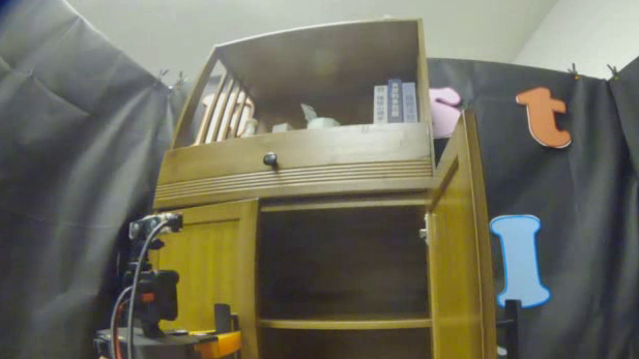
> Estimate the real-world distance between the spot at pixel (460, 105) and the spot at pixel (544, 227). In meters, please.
0.441 m.
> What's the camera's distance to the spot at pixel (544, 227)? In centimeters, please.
66.6 cm.
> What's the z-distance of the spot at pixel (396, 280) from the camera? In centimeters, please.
63.0 cm.
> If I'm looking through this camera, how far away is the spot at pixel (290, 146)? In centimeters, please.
49.0 cm.
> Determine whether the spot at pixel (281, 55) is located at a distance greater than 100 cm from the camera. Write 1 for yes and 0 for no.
0
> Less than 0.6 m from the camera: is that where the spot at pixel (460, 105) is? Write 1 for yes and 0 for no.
0
